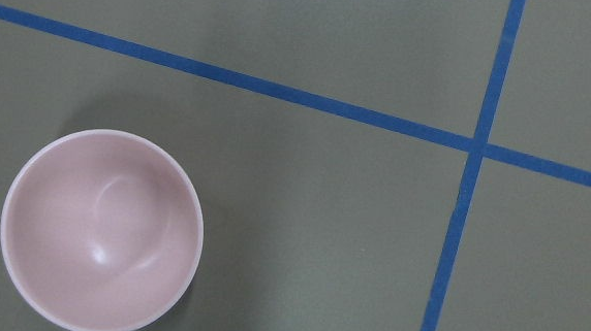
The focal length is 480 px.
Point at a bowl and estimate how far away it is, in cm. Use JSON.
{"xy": [99, 229], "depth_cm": 32.9}
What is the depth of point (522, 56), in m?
0.34
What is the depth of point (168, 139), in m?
0.35
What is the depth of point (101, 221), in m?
0.33
